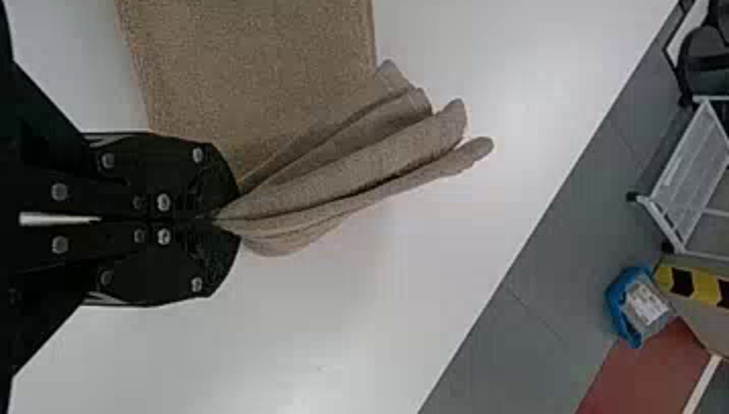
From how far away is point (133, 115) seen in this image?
0.983 ft

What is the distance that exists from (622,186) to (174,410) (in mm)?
1913

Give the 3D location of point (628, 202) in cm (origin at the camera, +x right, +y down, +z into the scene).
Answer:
(112.7, -1.8, 181.8)

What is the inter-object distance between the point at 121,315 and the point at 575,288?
5.816 feet

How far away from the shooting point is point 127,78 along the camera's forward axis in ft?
0.976

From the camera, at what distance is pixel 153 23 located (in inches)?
11.36

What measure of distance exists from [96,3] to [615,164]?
1.894m

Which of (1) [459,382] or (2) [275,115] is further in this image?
(1) [459,382]

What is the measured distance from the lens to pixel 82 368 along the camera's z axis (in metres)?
0.306

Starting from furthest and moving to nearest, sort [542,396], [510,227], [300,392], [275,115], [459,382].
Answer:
[542,396]
[459,382]
[510,227]
[300,392]
[275,115]

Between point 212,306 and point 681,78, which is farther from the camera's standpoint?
point 681,78

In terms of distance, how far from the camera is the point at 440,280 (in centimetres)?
42.0

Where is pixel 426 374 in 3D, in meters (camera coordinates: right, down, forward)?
(0.061, 0.163, 0.425)

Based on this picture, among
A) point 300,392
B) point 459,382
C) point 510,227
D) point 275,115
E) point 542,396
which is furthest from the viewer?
point 542,396

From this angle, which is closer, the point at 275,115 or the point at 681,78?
the point at 275,115

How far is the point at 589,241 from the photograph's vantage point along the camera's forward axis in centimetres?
173.8

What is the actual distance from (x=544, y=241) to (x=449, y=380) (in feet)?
2.034

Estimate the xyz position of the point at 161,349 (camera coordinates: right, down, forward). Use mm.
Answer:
(-146, 104, 326)

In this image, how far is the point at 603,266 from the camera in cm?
179.6

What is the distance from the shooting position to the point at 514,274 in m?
1.579

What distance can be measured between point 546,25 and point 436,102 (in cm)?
15.4

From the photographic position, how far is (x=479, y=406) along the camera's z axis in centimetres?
158.3

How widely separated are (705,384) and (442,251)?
9.200 feet
